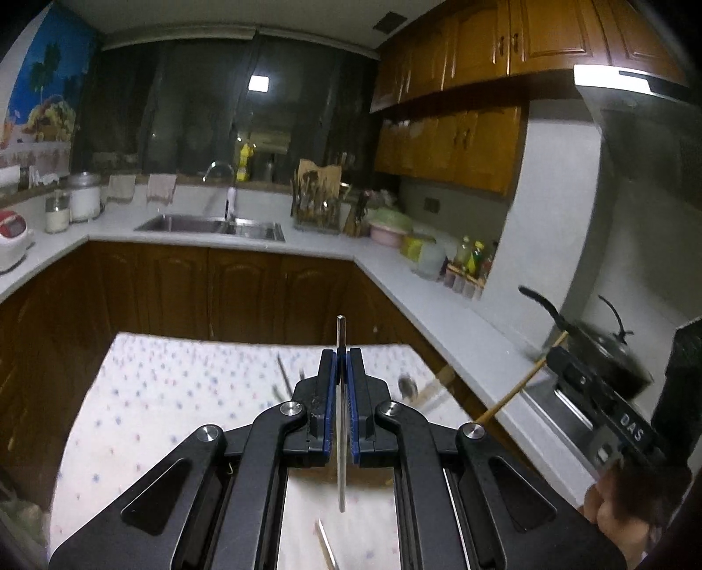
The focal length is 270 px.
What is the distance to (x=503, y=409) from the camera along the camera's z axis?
46.2 cm

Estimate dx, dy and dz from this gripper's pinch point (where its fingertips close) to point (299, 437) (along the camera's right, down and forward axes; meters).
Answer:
(-0.010, 0.006, -0.065)

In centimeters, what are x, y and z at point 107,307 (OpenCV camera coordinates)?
(-125.5, 10.6, 107.1)

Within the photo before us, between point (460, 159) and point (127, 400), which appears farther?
point (460, 159)

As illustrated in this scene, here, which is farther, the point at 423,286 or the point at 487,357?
the point at 423,286

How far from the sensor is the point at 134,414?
330mm

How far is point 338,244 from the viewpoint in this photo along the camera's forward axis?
1.499 m

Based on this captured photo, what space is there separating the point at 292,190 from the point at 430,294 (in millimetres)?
1007

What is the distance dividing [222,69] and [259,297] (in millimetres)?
1630

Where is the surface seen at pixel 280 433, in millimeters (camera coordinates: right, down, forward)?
(-16, 40, 65)

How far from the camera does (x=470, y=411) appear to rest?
1.820ft

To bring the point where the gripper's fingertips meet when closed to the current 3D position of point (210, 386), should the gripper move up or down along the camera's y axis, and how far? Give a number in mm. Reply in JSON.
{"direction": "down", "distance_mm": 155}

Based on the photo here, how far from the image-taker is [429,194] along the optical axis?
1.643m

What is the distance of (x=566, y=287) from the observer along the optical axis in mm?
588

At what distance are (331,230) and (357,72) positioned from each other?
127.7 cm

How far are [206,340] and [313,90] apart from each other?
1793mm

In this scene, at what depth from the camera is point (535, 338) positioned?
68.7 centimetres

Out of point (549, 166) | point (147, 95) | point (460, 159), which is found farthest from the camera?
point (147, 95)

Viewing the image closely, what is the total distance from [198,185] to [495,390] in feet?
5.895

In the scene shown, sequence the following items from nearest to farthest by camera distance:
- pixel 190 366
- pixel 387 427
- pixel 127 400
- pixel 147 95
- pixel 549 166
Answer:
pixel 387 427
pixel 127 400
pixel 190 366
pixel 549 166
pixel 147 95

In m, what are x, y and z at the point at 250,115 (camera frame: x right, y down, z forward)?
(-0.600, -1.188, 1.514)

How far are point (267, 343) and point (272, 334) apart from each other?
68 mm

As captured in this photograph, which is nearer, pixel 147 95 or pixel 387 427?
pixel 387 427

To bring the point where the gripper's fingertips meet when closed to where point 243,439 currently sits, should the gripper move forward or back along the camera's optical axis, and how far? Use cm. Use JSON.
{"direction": "back", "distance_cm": 6.5}

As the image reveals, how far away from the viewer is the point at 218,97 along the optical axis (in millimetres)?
1389

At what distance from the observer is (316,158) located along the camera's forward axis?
175.3 centimetres

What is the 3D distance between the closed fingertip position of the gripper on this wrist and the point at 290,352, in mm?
516
